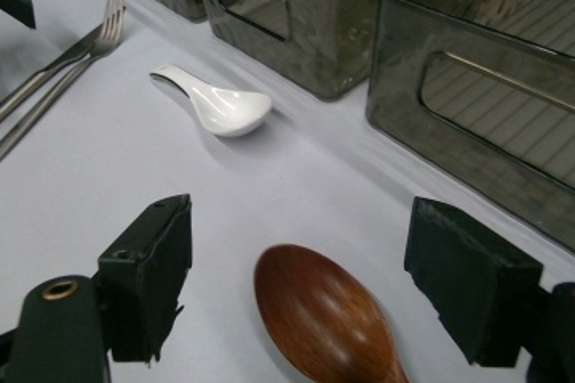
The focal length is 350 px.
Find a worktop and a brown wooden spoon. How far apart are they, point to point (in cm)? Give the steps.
Worktop: at (47, 224), depth: about 20.3 cm
Brown wooden spoon: at (321, 315), depth: about 14.1 cm
Gap in the image plane: about 15.5 cm
Depth gap = 20.3 - 14.1 = 6.2 cm
Distance = sqrt(gap in the image plane^2 + depth gap^2) = sqrt(15.5^2 + 6.2^2) = 16.7 cm
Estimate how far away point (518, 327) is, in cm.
6.8
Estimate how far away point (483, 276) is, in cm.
6.9
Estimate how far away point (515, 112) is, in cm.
19.9
